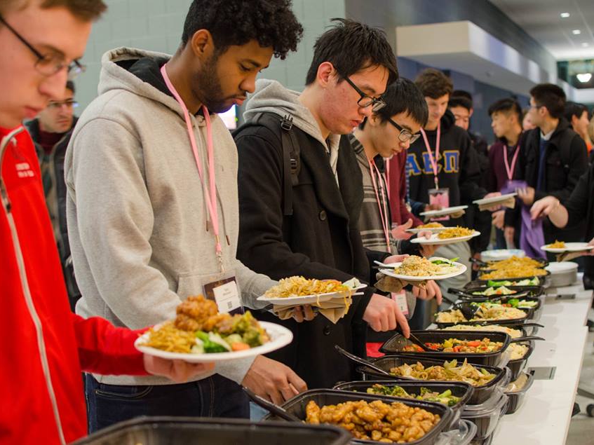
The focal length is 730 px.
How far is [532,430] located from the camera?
1998 millimetres

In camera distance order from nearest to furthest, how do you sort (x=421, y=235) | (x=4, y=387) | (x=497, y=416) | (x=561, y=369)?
(x=4, y=387)
(x=497, y=416)
(x=561, y=369)
(x=421, y=235)

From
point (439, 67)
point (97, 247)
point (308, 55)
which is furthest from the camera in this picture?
point (439, 67)

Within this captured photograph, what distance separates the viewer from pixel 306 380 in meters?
2.15

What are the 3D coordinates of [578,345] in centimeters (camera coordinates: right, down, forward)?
(113, 49, 293)

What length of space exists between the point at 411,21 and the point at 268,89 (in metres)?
5.79

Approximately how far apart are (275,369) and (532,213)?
3354 mm

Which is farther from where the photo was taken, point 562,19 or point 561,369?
point 562,19

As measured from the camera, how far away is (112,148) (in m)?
1.46

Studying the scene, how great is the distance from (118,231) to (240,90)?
0.47 meters

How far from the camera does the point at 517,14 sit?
13.1 m

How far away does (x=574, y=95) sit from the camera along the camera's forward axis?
64.8 feet

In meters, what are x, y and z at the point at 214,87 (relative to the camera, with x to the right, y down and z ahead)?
(-0.19, -0.31, 1.65)

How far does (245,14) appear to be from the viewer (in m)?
1.59

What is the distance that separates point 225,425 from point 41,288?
0.39m

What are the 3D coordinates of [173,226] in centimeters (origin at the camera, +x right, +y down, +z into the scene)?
(-26, 1, 155)

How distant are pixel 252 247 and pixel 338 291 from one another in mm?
371

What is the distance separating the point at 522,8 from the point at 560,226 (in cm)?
894

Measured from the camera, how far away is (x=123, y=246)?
4.65 ft

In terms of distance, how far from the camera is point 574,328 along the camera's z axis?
323cm

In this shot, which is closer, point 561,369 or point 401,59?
point 561,369

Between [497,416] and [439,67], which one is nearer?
[497,416]

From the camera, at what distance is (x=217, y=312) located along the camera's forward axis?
1221 millimetres
